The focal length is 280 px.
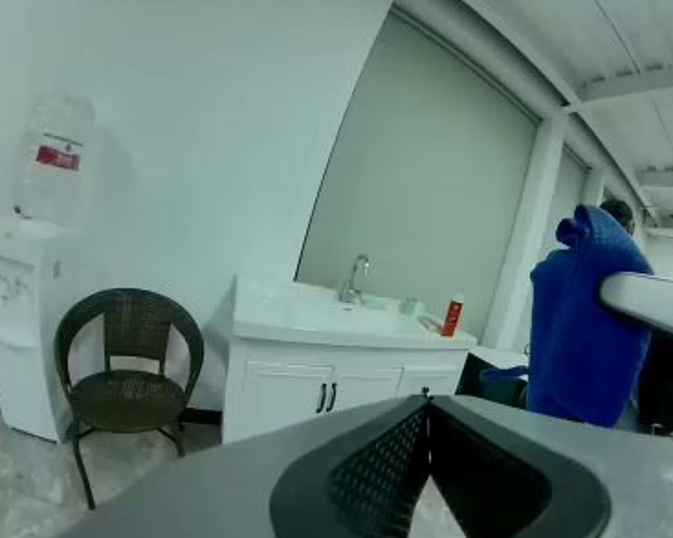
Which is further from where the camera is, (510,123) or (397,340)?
(510,123)

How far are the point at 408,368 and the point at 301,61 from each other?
4.934 ft

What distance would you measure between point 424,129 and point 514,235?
115.0 cm

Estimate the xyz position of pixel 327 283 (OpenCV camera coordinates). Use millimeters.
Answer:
(-53, 82, 1593)

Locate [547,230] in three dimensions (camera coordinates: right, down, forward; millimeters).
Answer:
(1914, -367, 2042)

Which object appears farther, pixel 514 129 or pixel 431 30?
pixel 514 129

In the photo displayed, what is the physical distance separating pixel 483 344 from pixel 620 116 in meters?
2.499

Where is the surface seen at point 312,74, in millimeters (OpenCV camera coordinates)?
(-170, -949, 1250)

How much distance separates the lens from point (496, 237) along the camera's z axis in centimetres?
188.8

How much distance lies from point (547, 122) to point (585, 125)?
1.703 ft

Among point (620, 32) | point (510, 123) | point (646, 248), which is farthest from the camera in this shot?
point (646, 248)

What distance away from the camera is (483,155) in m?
1.725

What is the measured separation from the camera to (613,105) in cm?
137.1

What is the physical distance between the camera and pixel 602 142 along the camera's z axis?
168.4 centimetres

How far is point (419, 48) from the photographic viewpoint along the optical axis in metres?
1.458

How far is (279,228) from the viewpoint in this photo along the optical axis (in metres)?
1.351

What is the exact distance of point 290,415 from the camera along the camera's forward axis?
3.128 feet

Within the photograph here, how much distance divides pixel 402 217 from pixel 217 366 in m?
1.290

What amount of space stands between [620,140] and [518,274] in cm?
195.3

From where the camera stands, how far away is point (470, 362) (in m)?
1.345

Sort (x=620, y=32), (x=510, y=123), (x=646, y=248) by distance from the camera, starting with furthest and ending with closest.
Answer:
(x=646, y=248)
(x=510, y=123)
(x=620, y=32)

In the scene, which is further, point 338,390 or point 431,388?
point 431,388

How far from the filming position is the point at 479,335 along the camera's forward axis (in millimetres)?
2014
